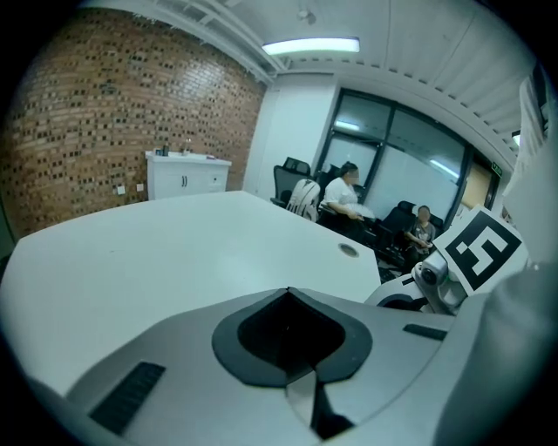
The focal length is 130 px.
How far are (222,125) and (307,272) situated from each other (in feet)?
7.676

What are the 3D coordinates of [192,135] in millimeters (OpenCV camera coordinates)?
(-1224, -1166, 1353)

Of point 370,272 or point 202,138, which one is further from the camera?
point 202,138

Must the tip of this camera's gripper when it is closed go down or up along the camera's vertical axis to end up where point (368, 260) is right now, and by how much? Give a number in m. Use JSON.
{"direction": "down", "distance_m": 0.055}

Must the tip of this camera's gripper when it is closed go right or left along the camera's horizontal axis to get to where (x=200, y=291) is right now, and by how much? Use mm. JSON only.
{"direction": "left", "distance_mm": 122}

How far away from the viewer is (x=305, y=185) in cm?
117.3

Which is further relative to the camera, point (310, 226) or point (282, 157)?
point (282, 157)

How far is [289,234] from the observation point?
0.351 meters

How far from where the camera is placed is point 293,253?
288mm

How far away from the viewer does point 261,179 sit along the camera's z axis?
2.391 metres

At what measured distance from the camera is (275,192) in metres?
1.397

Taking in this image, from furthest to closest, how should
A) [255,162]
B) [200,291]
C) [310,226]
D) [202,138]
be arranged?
[255,162] > [202,138] > [310,226] > [200,291]

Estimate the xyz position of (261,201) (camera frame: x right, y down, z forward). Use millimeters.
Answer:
(-93, -85, 518)

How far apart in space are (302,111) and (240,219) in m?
2.323

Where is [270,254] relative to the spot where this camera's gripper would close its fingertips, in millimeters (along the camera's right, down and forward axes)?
(-36, 12, 154)

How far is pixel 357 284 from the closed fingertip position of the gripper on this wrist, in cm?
21.0

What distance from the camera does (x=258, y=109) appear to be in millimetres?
1997

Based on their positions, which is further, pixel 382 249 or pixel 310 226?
pixel 382 249

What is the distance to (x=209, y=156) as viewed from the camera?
1.677 metres

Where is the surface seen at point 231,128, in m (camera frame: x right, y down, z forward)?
(-0.861, -1.539, 1.793)

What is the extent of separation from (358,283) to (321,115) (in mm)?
2311

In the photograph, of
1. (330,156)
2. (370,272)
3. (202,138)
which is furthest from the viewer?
(330,156)

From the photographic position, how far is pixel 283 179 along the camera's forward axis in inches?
54.55

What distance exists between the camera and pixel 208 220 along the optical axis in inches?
11.74

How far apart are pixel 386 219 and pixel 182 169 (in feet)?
8.965

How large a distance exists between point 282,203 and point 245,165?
1.861m

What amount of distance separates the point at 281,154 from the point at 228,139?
0.909m
